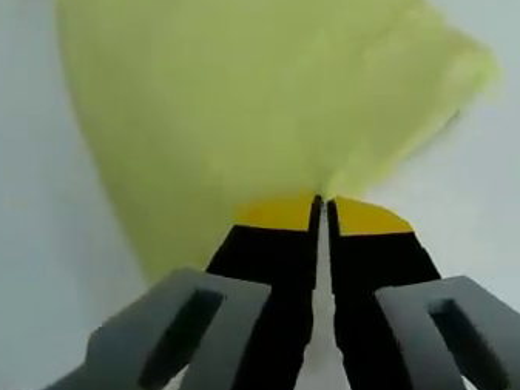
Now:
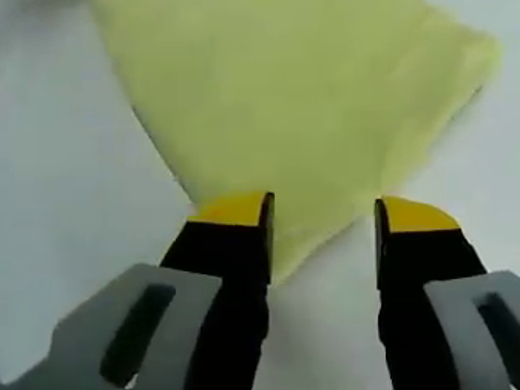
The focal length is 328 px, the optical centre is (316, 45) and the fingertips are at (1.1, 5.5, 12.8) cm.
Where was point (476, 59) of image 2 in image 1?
[465, 71]
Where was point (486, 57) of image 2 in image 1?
[478, 71]
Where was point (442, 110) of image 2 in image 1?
[420, 120]
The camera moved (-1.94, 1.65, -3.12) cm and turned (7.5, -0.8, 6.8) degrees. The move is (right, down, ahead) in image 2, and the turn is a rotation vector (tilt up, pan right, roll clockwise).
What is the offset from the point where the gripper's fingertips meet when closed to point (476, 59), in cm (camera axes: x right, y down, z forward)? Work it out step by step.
In image 1: (465, 71)
Lens distortion: noticeable, but triangulation still works here
Corrected for the turn = (465, 71) rotated by (-7.5, 0.8, -6.8) degrees = (478, 96)
Parallax in y = 96 − 59 = 37 px
Pixels from centre = 96 − 45 = 51 px
Depth = (focal length × move down − pixels from centre × move ahead) / parallax = (328 × 1.65 − 51 × (-3.12)) / 37 = (541.2 − (-159.12)) / 37 = 700.32 / 37 = 18.9 cm
Right of the camera ≈ 10.0 cm
Down from the camera ≈ 0.8 cm
Offset = (right, down, depth) − fingertips = (10.0, 0.8, 18.9) − (1.1, 5.5, 12.8) = (8.9, -4.7, 6.1) cm
If I closed now, would that point be between the fingertips? no
